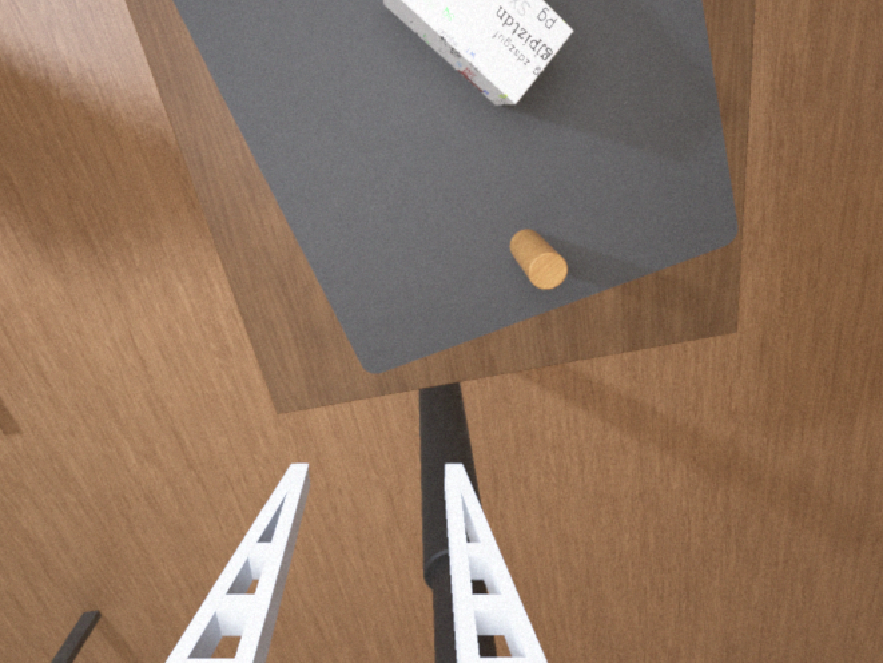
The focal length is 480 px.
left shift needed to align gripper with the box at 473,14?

No

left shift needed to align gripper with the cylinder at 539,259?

No

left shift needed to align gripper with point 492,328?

No

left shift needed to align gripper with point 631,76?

No

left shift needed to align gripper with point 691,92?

No

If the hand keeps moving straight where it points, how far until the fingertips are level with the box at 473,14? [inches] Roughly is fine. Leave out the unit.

11

